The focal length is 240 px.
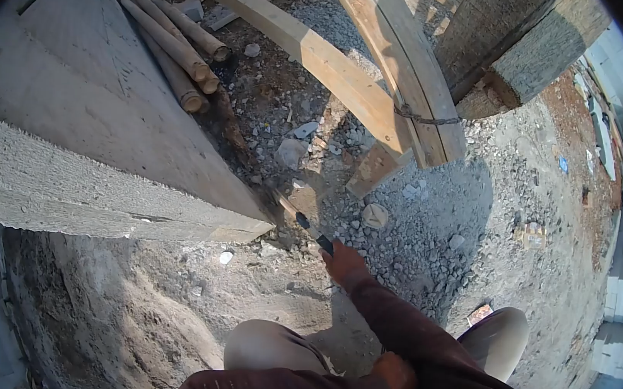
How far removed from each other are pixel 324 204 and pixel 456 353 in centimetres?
51.1

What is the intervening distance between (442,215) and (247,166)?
1.987 ft

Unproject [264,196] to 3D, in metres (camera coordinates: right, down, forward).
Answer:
(-0.134, 0.004, 0.673)

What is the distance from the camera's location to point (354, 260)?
493 mm

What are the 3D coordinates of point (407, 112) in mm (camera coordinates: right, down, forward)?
(89, -78, 200)

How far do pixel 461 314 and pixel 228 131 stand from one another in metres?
0.933

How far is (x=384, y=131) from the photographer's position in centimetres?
31.4

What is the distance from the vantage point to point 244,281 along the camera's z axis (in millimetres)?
594

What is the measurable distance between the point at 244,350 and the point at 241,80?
29.51 inches

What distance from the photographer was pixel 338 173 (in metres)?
0.687

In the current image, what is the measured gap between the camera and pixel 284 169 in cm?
69.0

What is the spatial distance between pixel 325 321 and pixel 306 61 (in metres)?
0.621

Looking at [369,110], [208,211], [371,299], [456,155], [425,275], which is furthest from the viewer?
[425,275]

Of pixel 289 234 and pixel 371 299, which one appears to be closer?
pixel 371 299

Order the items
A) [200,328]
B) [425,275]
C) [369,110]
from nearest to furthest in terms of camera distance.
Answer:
[369,110] < [200,328] < [425,275]

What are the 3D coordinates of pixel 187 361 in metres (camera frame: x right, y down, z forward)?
(-0.414, 0.551, 0.567)

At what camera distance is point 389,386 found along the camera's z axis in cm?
19.9

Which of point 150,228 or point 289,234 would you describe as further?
point 289,234

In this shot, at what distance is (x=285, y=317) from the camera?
0.586m

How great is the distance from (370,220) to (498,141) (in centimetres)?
64.5

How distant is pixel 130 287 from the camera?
22.27 inches

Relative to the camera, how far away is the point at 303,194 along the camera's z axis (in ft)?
2.246

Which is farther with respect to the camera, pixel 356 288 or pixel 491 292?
pixel 491 292
